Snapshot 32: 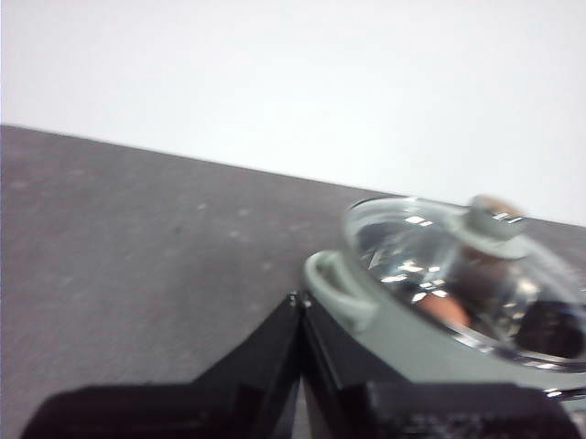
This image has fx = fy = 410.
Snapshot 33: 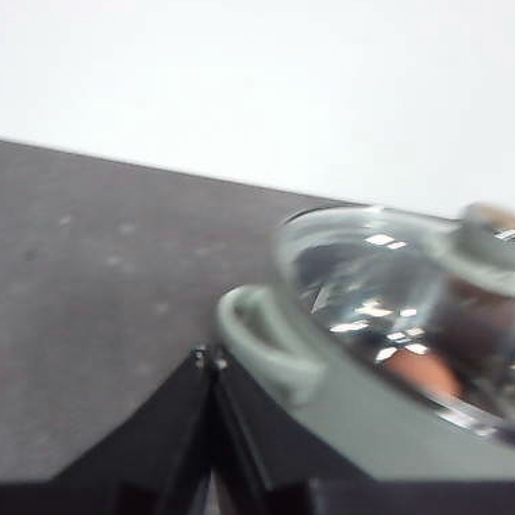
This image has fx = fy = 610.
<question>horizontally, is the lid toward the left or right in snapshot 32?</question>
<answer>Right</answer>
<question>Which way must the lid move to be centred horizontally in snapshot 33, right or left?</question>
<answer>Left</answer>
